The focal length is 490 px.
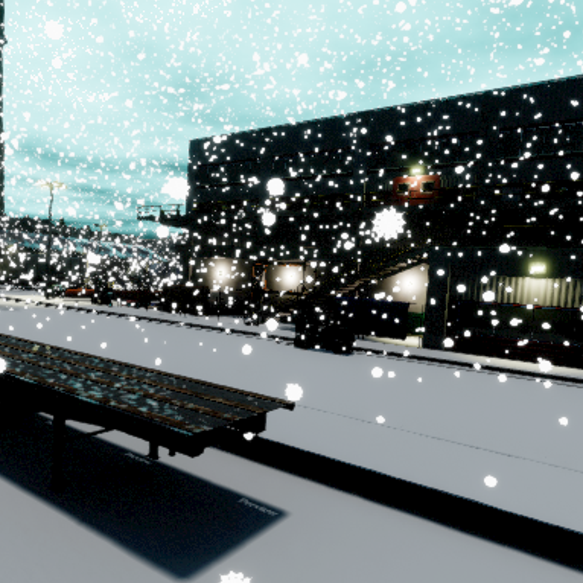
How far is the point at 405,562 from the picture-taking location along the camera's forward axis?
5.92m

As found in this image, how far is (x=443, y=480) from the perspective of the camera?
748 centimetres

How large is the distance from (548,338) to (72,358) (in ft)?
67.1

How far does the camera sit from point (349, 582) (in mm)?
5362

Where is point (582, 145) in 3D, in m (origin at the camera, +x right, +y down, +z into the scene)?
(15.57, -7.90, 29.19)

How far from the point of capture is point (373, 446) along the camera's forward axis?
869cm

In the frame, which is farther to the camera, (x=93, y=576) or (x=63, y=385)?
(x=63, y=385)

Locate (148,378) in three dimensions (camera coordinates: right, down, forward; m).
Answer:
(-2.30, 1.38, 7.46)

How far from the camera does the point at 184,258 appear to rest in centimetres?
4354

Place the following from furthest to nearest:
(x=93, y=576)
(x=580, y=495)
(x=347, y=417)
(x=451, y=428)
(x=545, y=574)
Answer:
(x=451, y=428)
(x=347, y=417)
(x=580, y=495)
(x=545, y=574)
(x=93, y=576)

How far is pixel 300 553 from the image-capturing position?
583 centimetres

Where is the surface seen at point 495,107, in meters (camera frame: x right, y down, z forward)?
(11.78, -10.84, 31.08)

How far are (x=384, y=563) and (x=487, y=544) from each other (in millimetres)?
1672

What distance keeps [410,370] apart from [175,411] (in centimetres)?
1463

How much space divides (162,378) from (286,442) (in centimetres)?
251

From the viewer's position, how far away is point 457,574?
5.82 meters

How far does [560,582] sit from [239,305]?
3355 cm

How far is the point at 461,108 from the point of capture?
32217mm

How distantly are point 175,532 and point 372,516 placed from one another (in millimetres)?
2816

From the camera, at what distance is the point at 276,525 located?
6.42m

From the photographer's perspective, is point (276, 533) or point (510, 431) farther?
point (510, 431)

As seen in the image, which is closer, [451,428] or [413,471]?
[413,471]

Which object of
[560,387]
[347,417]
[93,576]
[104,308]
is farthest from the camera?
[104,308]
